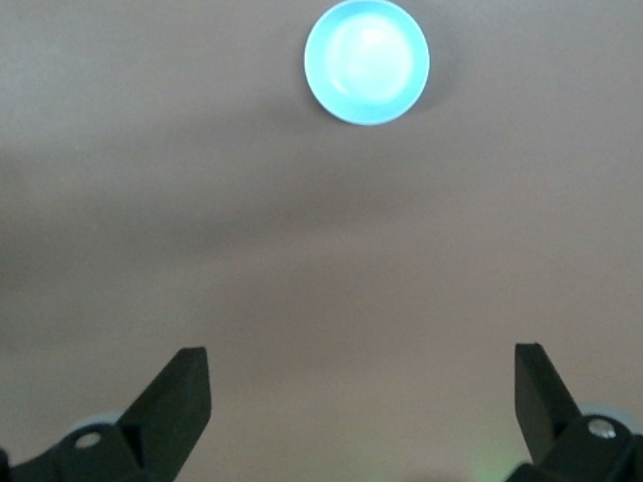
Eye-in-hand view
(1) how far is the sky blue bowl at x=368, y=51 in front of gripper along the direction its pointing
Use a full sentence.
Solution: The along-axis distance from the fingertips to the sky blue bowl works out to 38.4 centimetres.
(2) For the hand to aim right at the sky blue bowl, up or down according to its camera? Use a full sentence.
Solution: To point right at the sky blue bowl, the image-frame shift for the gripper is up.
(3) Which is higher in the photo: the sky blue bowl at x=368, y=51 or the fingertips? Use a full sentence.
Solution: In the photo, the sky blue bowl at x=368, y=51 appears higher than the fingertips.
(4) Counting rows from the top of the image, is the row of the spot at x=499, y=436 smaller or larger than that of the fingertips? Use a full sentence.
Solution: The row number is larger for the spot at x=499, y=436.
